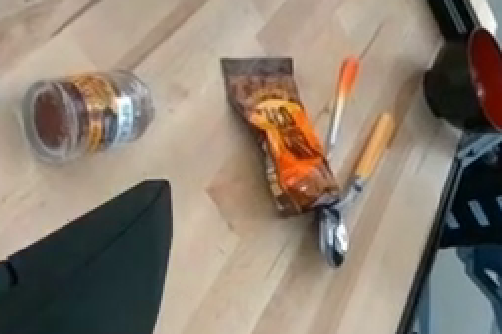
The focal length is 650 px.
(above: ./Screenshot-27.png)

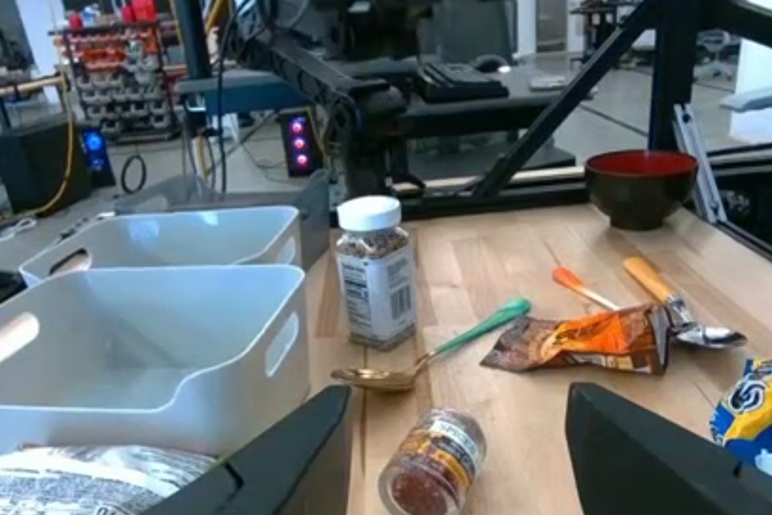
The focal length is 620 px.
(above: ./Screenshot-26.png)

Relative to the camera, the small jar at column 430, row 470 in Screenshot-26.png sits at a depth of 0.282 metres.
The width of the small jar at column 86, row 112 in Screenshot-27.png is 0.037 metres.
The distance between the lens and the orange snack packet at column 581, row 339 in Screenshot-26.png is 0.410 metres.
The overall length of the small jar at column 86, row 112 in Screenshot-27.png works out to 0.063 metres.
